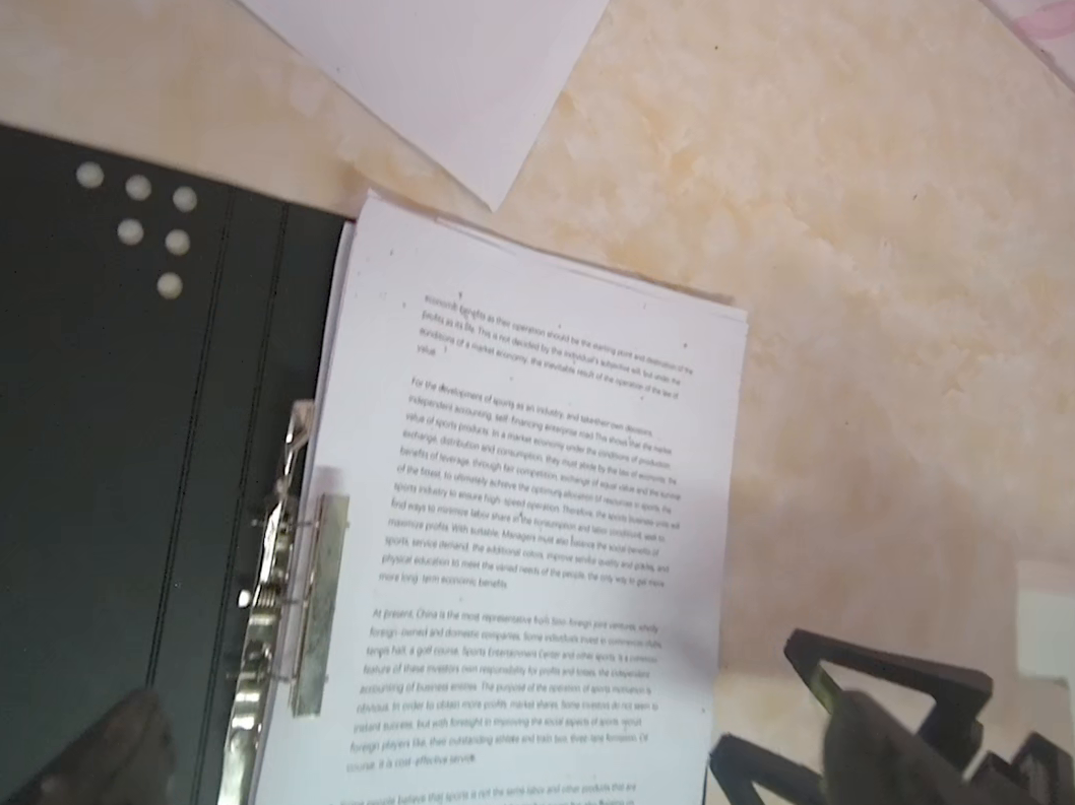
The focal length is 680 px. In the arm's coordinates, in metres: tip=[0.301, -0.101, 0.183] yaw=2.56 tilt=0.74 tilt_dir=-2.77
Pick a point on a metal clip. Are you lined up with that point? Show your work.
Metal clip: pixel (301, 576)
Spot straight below the gripper: (264, 547)
Offset right in the image: about 0.011 m
Offset up in the image: about -0.010 m
Image right, in the arm's axes = (cos(yaw), sin(yaw)) = (cos(2.56), sin(2.56)) = (-0.836, 0.549)
Image up, in the arm's axes = (-sin(yaw), cos(yaw)) = (-0.549, -0.836)
Move = offset right * image right + offset up * image up = 0.011 * (-0.836, 0.549) + (-0.010) * (-0.549, -0.836) = (-0.004, 0.014) m
New position = tip + move = (0.301, -0.101) + (-0.004, 0.014) = (0.297, -0.087) m
Distance to move = sqrt((-0.004)^2 + 0.014^2) = 0.015 m
Lined up (within 0.02 m)? 0.015 < 0.02, so yes
